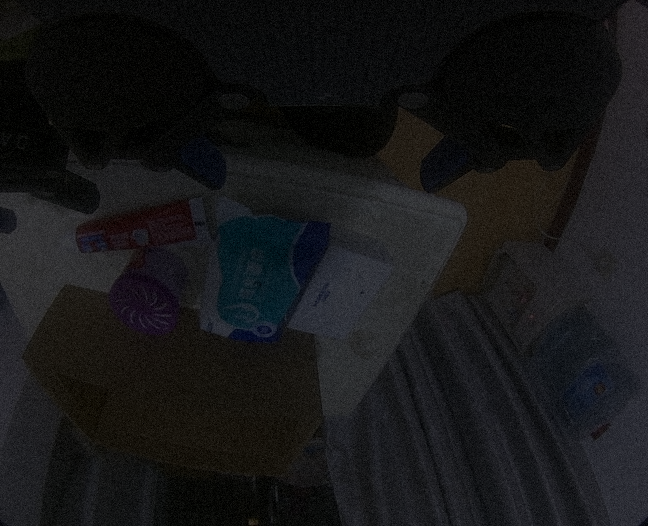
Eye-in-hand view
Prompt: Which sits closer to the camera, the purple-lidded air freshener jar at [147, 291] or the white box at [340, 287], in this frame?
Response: the purple-lidded air freshener jar

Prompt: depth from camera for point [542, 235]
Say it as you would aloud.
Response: ninety-nine centimetres

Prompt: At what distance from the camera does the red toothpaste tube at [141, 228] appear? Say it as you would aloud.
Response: twenty-four centimetres

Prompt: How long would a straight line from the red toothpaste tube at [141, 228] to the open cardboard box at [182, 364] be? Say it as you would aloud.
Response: fourteen centimetres

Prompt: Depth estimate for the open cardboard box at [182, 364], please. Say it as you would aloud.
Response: twenty-six centimetres

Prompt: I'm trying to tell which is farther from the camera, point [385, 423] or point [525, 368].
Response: point [525, 368]

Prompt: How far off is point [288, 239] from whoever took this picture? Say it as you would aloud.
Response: twenty-four centimetres

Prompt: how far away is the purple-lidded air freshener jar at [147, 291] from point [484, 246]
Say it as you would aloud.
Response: one hundred eight centimetres

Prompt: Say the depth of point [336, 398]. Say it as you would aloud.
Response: forty-six centimetres

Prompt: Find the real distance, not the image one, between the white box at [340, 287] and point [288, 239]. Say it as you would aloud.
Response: seven centimetres

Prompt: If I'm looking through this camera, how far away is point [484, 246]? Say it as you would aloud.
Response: one hundred one centimetres

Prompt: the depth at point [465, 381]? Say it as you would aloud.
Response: sixty-seven centimetres

